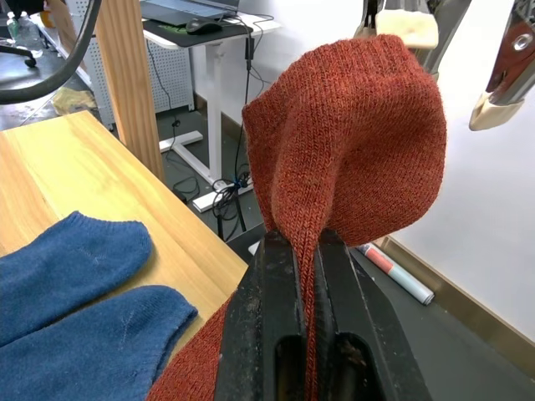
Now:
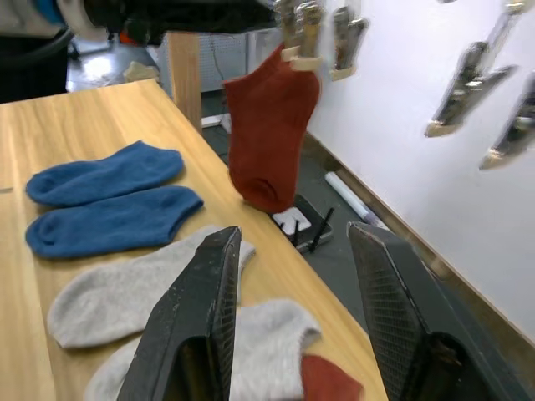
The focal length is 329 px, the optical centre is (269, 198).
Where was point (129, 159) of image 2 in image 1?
[61, 248]
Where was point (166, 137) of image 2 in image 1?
[117, 197]
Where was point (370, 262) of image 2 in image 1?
on the gripper
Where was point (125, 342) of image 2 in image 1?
out of view
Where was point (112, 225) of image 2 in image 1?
[38, 394]
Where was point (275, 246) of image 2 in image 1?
hidden
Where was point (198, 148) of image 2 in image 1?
[168, 209]
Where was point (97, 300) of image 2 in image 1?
out of view
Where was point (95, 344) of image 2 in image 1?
out of view
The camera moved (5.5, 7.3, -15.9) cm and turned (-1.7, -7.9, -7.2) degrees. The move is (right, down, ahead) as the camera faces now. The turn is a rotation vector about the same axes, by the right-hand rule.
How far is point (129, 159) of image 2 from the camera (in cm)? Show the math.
Match in image 1: (61, 248)
Lens distortion: small
Without the rotation = (61, 248) rotated by (1.7, 7.9, 7.2) degrees = (117, 213)
Disparity in y = 213 − 159 = 54 px
Pixels from centre = 213 − 198 = 15 px
Depth = (focal length × move down − pixels from centre × move ahead) ÷ disparity = (329 × 7.3 − 15 × (-15.9)) ÷ 54 = (2401.7 − (-238.5)) ÷ 54 = 2640.2 ÷ 54 = 48.9 cm
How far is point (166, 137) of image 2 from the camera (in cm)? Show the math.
Match in image 1: (117, 197)
Lens distortion: small
Without the rotation = (117, 197) rotated by (1.7, 7.9, 7.2) degrees = (171, 172)
Disparity in y = 172 − 137 = 35 px
Pixels from centre = 172 − 198 = -26 px
Depth = (focal length × move down − pixels from centre × move ahead) ÷ disparity = (329 × 7.3 − (-26) × (-15.9)) ÷ 35 = (2401.7 − 413.4) ÷ 35 = 1988.3 ÷ 35 = 56.8 cm
